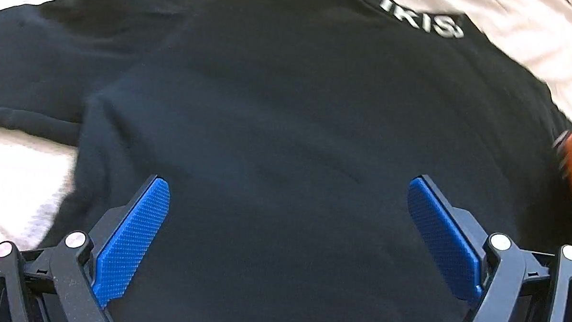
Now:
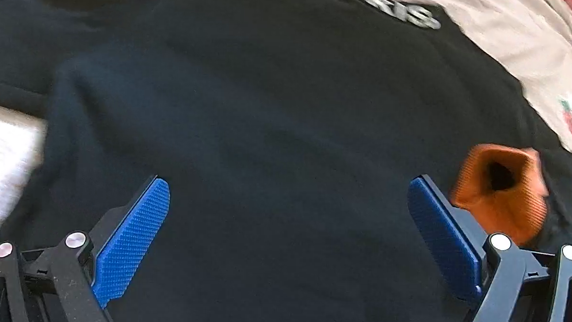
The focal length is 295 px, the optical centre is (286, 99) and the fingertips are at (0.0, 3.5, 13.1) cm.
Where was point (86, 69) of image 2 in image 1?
[114, 95]
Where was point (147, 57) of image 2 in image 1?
[175, 81]
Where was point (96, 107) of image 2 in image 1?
[126, 134]
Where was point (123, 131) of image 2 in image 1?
[155, 157]
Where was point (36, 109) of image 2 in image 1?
[66, 137]
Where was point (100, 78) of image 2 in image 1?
[128, 104]
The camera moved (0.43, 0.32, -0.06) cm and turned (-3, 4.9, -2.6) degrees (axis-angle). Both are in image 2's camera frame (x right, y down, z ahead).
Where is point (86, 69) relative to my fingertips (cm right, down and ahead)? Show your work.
In image 1: (114, 95)
Lens distortion: too large to triangulate
Estimated depth ≈ 14.8 cm
Right of the camera ≈ -12.1 cm
Down from the camera ≈ -1.8 cm
From the fingertips = (right, down, depth) − fingertips = (-12.1, -1.8, 14.8) − (0.0, 3.5, 13.1) = (-12.1, -5.3, 1.7) cm
Between the fingers? no
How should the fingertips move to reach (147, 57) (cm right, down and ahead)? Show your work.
In image 1: (175, 81)
Lens distortion: too large to triangulate
Estimated depth ≈ 16.8 cm
Right of the camera ≈ -8.7 cm
Down from the camera ≈ -2.6 cm
From the fingertips = (right, down, depth) − fingertips = (-8.7, -2.6, 16.8) − (0.0, 3.5, 13.1) = (-8.7, -6.1, 3.7) cm
Between the fingers? no
